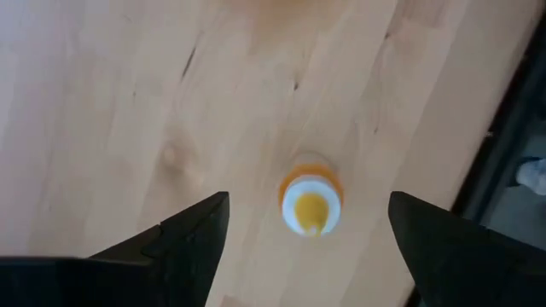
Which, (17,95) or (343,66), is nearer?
(343,66)

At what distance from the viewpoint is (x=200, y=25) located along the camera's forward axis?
0.223 metres

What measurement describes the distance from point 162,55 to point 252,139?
0.103 m

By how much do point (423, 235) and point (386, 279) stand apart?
179 mm

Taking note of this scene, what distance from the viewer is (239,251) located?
0.242 metres

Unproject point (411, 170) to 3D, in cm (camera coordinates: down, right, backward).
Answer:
(1.2, 11.2, -22.6)

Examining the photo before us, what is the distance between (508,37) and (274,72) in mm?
181

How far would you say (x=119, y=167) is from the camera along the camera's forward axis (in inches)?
9.51

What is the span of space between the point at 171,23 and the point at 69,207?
0.616ft

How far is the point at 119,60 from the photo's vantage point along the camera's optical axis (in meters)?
0.232

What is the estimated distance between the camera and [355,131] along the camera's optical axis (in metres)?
0.225

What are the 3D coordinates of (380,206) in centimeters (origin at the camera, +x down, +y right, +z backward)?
(4.2, 8.8, -23.0)

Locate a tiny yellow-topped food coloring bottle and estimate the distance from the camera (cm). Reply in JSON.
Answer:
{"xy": [312, 205], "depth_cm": 13.2}

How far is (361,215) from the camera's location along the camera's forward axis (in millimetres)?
232

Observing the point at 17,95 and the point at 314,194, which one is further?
the point at 17,95

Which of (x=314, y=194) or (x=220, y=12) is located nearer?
(x=314, y=194)

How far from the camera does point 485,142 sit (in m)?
0.219

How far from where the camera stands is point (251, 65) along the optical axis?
0.733 ft
